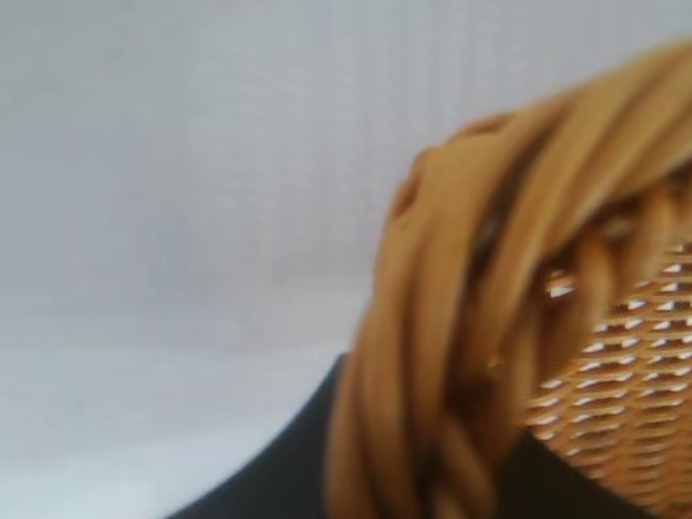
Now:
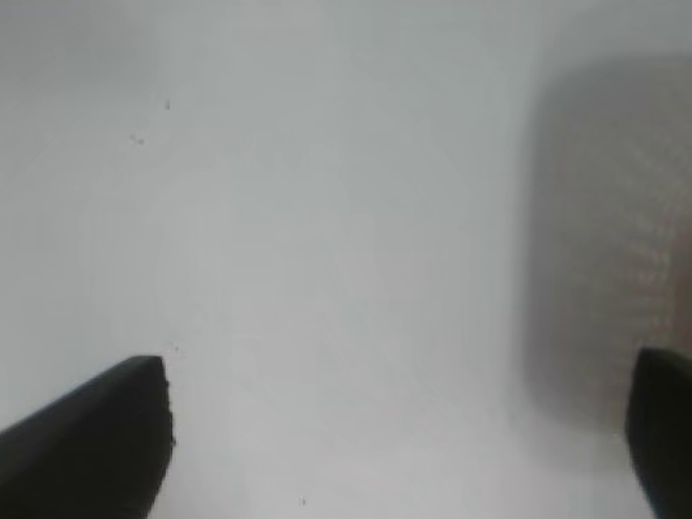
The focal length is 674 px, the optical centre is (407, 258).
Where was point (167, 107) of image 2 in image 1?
out of view
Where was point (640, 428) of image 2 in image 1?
on the gripper
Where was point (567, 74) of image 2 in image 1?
out of view
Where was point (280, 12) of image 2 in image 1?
out of view
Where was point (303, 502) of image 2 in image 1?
out of view
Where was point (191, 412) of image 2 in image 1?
out of view
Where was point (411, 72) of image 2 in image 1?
out of view
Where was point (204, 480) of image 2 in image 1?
out of view
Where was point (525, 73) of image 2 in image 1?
out of view
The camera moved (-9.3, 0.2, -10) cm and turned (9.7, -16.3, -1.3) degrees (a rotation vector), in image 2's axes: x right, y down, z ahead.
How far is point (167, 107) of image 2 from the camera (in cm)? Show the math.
Match in image 1: out of view, so can't triangulate
Depth by eye ≈ 27.7 cm
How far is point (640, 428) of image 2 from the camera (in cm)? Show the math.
Match in image 1: it moves with the camera, so can't triangulate
Depth by eye ≈ 12.1 cm
